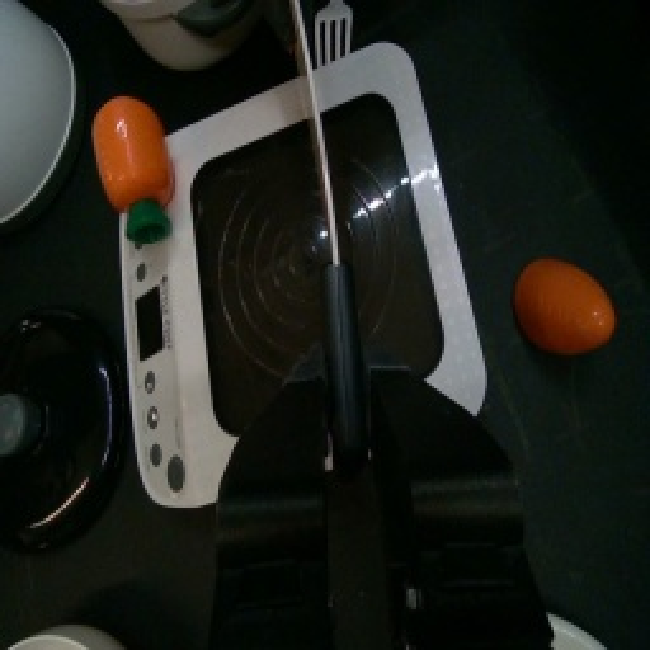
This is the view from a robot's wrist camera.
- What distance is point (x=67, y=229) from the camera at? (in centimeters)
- 21.2 centimeters.
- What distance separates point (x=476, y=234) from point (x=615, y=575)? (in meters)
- 0.113 meters.
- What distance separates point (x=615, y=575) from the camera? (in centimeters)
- 14.8 centimeters.
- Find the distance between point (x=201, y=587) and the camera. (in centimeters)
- 16.8 centimeters.
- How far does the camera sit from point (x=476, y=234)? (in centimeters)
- 17.8 centimeters.
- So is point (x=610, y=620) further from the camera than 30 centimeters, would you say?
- No.
